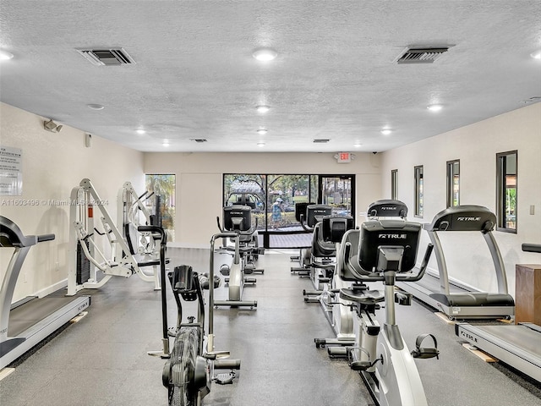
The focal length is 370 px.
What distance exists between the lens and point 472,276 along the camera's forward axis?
17.9ft

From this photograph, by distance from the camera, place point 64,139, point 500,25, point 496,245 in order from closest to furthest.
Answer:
point 500,25, point 496,245, point 64,139

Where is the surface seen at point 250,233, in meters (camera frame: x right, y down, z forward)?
(-0.32, 0.49, 6.00)

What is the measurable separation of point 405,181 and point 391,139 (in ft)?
4.54

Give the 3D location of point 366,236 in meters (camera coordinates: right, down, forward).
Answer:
(0.62, 0.21, 2.37)

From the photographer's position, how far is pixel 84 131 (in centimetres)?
634

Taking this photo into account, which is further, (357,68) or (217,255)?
(217,255)

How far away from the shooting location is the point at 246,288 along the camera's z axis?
589 centimetres

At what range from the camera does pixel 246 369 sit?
10.4 ft

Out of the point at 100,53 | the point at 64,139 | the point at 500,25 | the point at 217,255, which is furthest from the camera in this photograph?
the point at 217,255

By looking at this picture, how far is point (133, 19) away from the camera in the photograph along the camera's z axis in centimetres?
220

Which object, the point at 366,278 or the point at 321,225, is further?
the point at 321,225

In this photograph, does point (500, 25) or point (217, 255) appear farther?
point (217, 255)

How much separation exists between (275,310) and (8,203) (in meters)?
3.53

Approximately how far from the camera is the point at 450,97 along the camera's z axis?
4027 millimetres

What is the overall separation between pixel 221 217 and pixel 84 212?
437cm

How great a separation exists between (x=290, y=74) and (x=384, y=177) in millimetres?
6893

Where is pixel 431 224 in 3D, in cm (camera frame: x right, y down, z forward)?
(190, 25, 435)

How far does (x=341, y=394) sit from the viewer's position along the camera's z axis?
2.75 metres

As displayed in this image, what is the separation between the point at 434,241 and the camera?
15.2 ft

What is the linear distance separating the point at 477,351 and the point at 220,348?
248cm

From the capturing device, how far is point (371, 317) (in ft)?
9.50

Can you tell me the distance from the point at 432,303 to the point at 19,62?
4.99 metres
